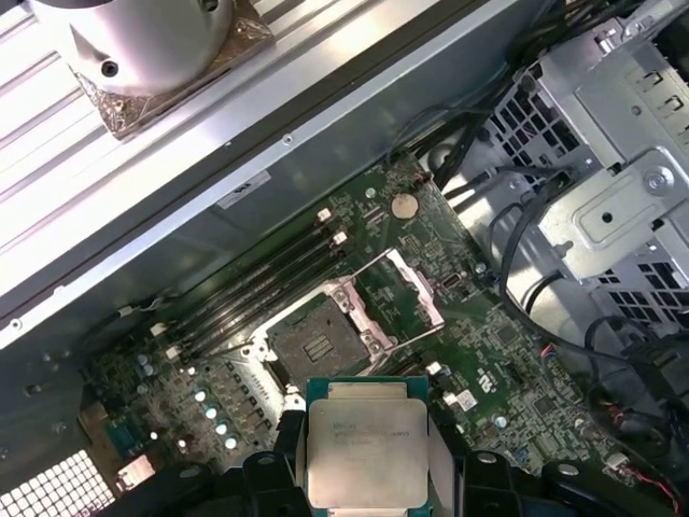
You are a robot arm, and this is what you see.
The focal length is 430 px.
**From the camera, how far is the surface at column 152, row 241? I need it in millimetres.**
approx. 179 mm

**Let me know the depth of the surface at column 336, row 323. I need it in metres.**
approx. 0.319 m

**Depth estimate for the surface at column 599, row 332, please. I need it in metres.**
approx. 0.332 m

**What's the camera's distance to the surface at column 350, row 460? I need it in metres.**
approx. 0.152 m

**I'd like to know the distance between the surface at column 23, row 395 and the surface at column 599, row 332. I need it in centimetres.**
approx. 39.0 cm

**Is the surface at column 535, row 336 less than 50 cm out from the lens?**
yep

